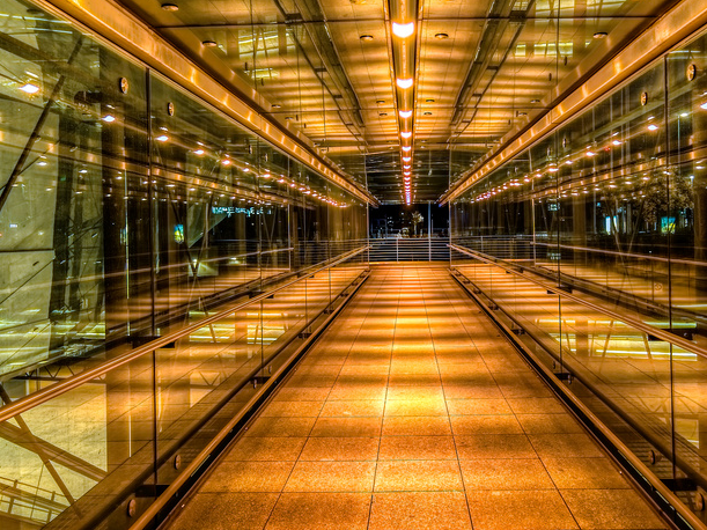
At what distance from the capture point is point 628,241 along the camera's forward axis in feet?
19.9

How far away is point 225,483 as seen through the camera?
3.30m

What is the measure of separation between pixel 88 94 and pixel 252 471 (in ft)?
8.24

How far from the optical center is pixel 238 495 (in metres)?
3.15

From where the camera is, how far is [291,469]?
344 centimetres

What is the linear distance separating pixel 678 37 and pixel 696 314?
52.5 inches

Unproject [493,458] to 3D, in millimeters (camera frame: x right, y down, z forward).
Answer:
(772, 1019, 3455)

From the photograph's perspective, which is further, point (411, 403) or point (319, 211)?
point (319, 211)

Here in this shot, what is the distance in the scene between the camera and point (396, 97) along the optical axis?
773 cm

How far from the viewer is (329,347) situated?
6954 millimetres

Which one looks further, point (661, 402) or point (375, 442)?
point (661, 402)

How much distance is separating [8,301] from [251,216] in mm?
4243

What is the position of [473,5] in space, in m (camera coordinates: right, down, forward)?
(0.96, -2.02, 4.83)

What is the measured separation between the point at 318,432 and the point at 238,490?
90 cm

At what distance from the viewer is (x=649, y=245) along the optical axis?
5526mm

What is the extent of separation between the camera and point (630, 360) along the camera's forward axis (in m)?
5.19

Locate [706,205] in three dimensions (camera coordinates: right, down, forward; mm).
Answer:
(3130, -535, 5398)

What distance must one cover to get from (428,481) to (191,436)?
145cm

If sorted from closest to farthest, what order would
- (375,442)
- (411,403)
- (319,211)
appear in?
(375,442)
(411,403)
(319,211)

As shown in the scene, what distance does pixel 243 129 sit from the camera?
587 centimetres

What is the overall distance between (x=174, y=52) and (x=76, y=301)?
23.0 feet

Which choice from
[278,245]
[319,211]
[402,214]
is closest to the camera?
[278,245]

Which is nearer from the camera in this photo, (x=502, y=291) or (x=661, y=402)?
(x=661, y=402)
